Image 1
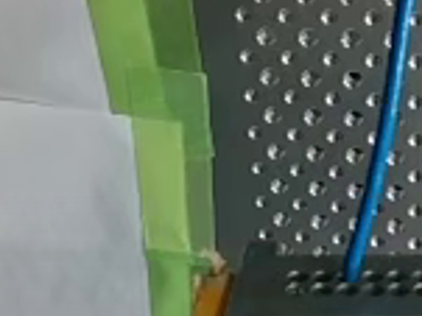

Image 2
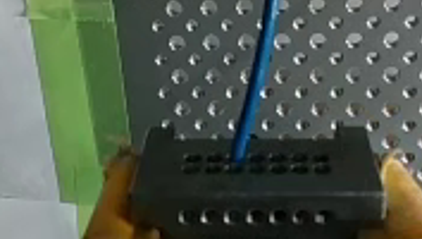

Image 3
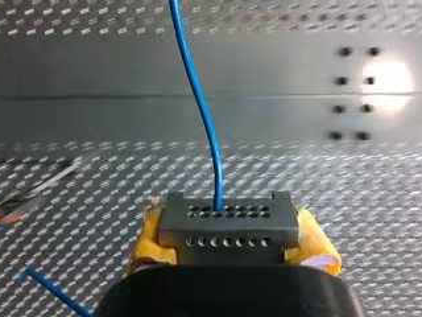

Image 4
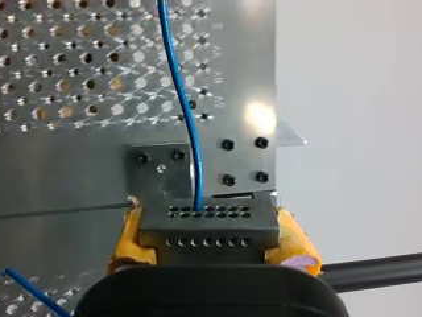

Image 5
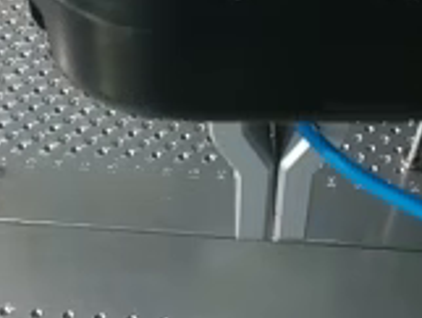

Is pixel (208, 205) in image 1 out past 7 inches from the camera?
yep
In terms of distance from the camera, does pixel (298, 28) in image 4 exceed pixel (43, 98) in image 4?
yep
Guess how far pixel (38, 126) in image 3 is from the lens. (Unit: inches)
18.2
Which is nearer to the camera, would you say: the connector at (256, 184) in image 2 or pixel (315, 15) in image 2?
connector at (256, 184) in image 2
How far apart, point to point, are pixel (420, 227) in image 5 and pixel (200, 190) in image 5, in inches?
6.1
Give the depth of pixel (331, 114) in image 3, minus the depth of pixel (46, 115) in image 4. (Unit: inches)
5.2
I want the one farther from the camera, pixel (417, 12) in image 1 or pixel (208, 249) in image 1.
pixel (208, 249) in image 1
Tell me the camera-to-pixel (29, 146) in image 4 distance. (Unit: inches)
12.3
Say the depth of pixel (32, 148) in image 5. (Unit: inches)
23.2
